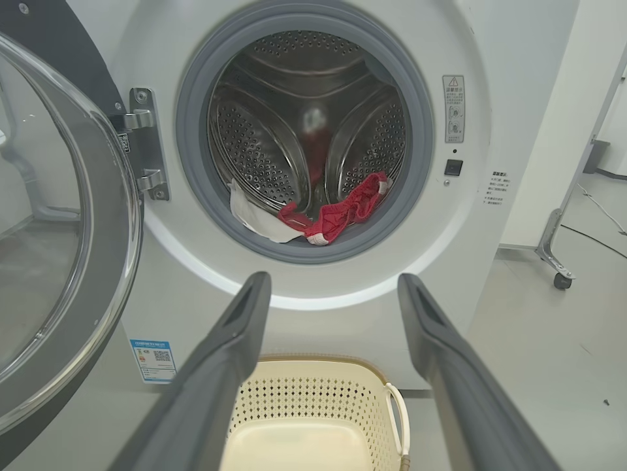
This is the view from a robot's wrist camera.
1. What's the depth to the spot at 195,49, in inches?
13.4 inches.
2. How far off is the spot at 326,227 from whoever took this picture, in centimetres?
46.6 centimetres.
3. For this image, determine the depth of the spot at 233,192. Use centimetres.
44.4 centimetres.
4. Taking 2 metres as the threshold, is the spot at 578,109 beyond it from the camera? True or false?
False.
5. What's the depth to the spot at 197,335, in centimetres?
50.8 centimetres.
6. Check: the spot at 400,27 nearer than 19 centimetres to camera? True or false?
False.
